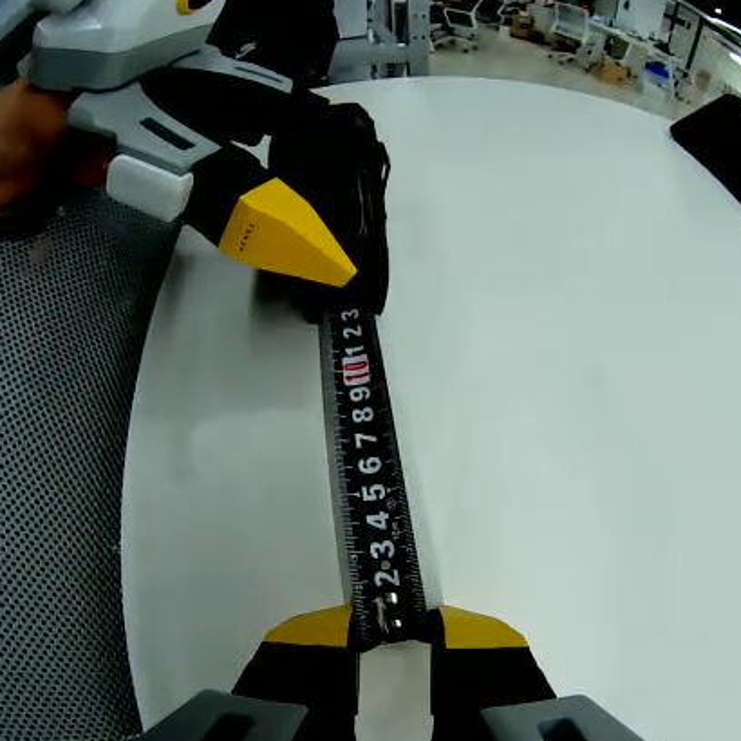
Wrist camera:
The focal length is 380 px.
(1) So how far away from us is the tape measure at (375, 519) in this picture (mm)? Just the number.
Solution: 117
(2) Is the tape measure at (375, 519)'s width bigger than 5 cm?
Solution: no
